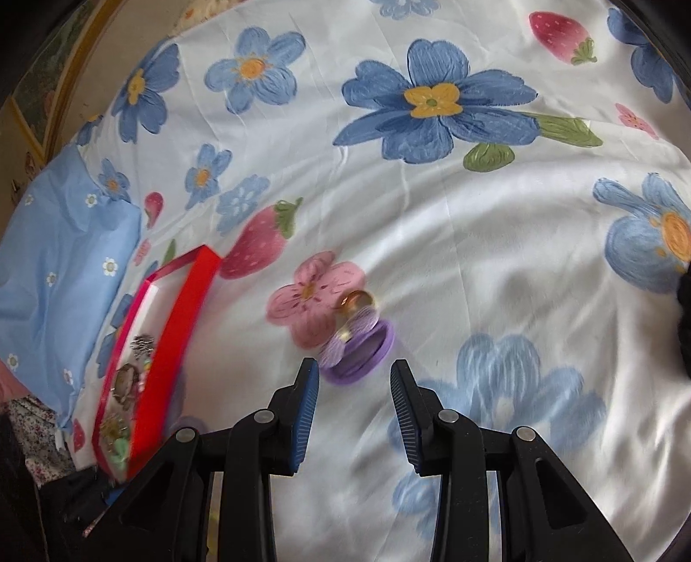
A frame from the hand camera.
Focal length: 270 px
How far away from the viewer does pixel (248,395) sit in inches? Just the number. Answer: 6.6
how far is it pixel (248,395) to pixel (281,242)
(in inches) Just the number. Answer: 6.0
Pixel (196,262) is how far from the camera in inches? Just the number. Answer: 9.2
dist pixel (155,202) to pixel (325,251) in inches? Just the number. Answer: 23.7
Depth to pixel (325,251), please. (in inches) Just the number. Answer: 8.8
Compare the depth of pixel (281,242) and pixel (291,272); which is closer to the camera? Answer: pixel (291,272)
